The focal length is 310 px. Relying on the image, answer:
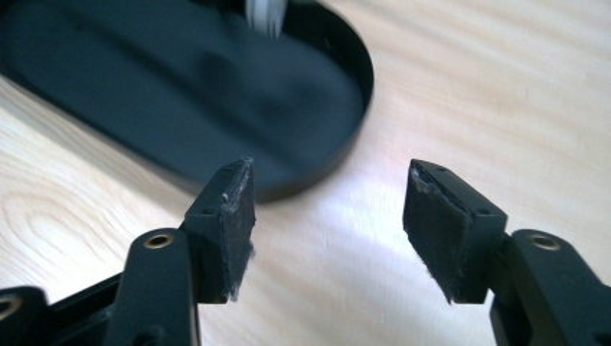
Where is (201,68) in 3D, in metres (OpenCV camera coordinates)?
(-0.074, -0.074, 0.223)

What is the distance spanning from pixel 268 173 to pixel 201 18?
0.15 metres

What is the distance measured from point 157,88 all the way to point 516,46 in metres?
0.28

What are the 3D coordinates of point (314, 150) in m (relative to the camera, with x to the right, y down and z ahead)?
(0.006, -0.014, 0.196)

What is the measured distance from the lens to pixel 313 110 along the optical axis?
8.24 inches

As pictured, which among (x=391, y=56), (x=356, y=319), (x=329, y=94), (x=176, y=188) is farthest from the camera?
(x=391, y=56)

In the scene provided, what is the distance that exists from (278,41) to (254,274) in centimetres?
16.9

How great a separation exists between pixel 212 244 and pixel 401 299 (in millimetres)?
125

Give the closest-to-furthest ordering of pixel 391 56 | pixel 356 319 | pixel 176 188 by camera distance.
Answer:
pixel 356 319 < pixel 176 188 < pixel 391 56

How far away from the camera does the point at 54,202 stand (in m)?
0.18

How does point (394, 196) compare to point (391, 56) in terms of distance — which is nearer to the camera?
point (394, 196)

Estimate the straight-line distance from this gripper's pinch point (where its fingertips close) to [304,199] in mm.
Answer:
74

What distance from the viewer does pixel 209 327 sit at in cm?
15.4

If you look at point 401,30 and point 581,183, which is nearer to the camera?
point 581,183

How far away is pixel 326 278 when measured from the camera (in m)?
0.17

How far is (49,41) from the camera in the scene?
0.759 ft

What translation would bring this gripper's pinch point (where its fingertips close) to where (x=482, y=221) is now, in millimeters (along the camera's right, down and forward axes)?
(31, 4, -42)

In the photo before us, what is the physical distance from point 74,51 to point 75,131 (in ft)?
0.23

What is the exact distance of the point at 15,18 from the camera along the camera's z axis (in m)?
0.24

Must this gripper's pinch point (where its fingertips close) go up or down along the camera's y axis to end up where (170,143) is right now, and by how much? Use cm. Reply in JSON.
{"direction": "up", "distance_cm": 2.5}

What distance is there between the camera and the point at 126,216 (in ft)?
0.58

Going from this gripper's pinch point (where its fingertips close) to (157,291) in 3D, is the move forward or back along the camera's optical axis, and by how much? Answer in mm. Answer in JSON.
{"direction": "back", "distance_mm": 58}

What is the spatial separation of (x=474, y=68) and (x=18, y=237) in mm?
314

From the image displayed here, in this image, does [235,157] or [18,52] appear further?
[18,52]

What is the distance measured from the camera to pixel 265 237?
0.573 ft

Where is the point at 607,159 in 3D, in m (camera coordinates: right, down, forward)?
(0.198, -0.009, 0.204)

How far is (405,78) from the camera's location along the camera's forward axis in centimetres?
22.9
